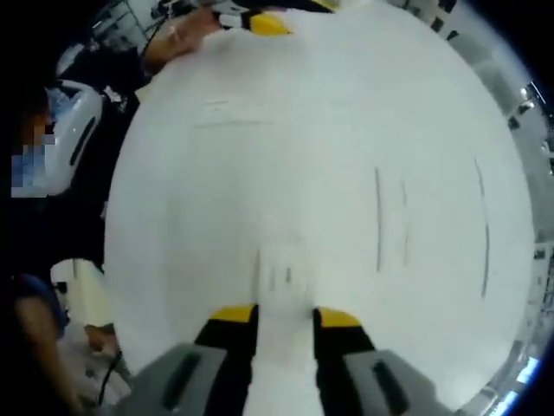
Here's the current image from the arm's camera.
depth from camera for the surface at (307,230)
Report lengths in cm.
14.4 cm.
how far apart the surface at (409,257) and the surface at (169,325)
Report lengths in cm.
24.6 cm.
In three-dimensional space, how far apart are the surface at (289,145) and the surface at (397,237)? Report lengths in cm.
12.8 cm.
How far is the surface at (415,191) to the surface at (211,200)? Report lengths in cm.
19.3 cm.
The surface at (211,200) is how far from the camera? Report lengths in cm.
15.0 cm.
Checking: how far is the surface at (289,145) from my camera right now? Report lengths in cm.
15.4 cm.
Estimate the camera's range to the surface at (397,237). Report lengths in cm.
14.0 cm.
